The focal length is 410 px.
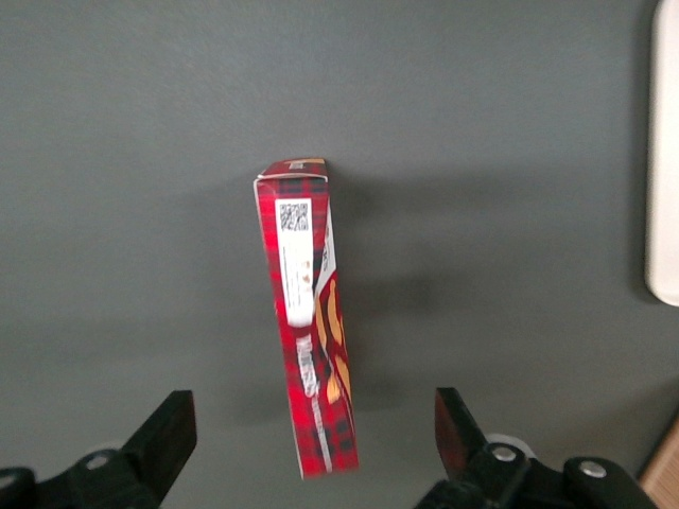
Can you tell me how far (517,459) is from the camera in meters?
0.100

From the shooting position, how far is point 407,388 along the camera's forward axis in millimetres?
389

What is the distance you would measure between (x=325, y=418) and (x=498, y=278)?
0.193 meters

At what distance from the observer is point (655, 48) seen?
0.305 metres

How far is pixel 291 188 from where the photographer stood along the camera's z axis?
0.224 metres

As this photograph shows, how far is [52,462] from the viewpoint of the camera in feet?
1.307

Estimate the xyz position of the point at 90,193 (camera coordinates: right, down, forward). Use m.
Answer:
(-0.198, -0.052, 0.321)

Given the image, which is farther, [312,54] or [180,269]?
[180,269]

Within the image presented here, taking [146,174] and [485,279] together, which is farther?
[485,279]

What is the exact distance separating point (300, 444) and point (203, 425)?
6.44 inches

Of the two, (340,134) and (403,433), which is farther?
(403,433)

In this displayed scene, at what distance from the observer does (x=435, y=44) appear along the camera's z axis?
29.9cm

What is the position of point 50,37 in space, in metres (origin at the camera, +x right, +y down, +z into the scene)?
(-0.204, -0.156, 0.287)

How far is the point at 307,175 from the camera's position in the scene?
0.228 m

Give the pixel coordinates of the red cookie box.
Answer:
(309, 337)

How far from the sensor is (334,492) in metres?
0.425

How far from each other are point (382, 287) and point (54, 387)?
311 mm

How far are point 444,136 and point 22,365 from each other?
16.25 inches
